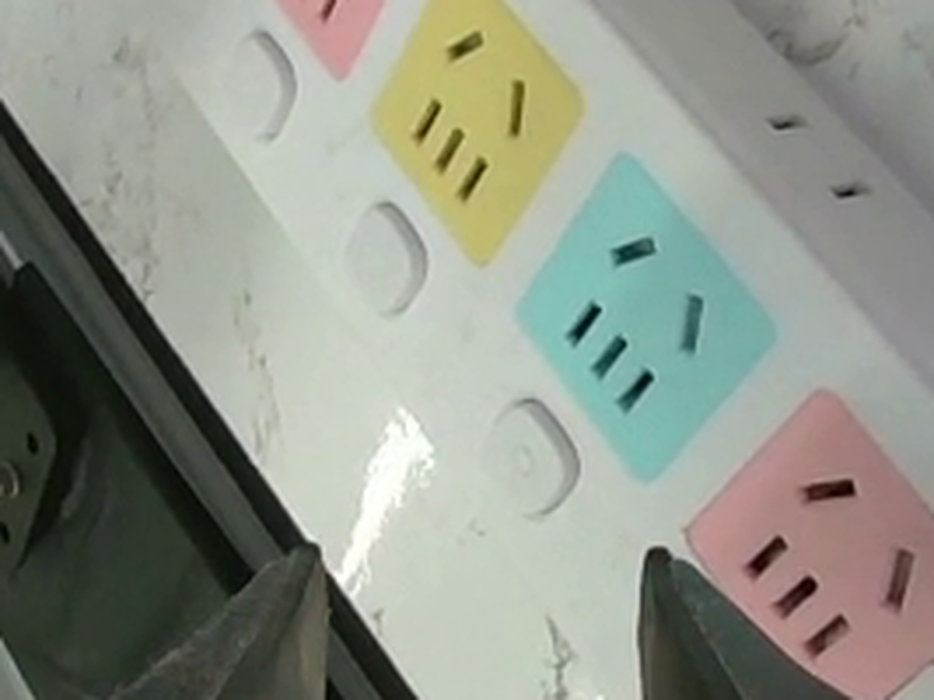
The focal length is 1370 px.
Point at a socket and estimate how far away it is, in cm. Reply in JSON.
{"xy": [820, 537], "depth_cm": 17.2}
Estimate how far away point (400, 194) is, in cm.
21.6
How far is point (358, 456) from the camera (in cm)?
28.9
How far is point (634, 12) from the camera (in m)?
0.18
